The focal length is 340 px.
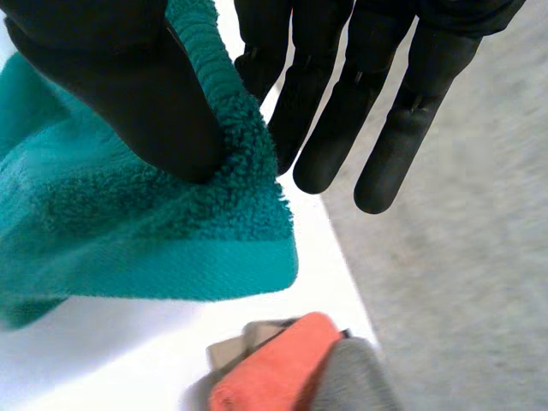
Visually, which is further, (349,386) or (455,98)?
(455,98)

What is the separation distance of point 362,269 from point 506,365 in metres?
0.293

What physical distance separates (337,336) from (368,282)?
298 millimetres

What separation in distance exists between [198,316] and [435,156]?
498 mm

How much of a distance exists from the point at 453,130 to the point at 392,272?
0.294 m

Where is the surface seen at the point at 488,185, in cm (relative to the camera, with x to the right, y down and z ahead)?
(37.6, -3.0, 57.9)

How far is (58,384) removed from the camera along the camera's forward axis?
10.68 inches

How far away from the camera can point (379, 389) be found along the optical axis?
352 mm

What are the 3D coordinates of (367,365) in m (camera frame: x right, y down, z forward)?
(0.108, 0.182, 0.375)

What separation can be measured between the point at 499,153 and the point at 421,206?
15.4 centimetres

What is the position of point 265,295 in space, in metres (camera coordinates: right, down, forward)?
(-0.008, 0.142, 0.513)

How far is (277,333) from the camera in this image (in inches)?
16.23

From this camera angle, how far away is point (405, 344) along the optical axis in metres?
0.682

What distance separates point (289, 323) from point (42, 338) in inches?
13.71

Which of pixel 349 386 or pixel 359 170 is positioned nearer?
pixel 349 386

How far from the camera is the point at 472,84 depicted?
57.7 centimetres

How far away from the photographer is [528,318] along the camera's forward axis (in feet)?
1.856

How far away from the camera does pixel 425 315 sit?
2.151 ft

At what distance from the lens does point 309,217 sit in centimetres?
72.9

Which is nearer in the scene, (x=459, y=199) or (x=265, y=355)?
(x=265, y=355)

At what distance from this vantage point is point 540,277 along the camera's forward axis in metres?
0.551
